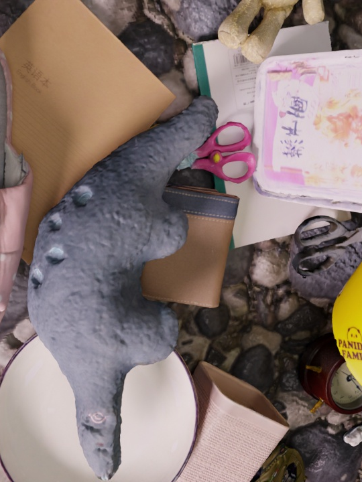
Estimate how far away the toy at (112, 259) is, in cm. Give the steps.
Edge pixels: (170, 118), (106, 479)
Actual size: about 32.5 cm
Size in pixels = sqrt((170 - 106)^2 + (479 - 118)^2) = 367 px
Focal length: about 620 px
Distance = focal length * actual size / size in pixels = 620 * 32.5 / 367 = 54.9 cm
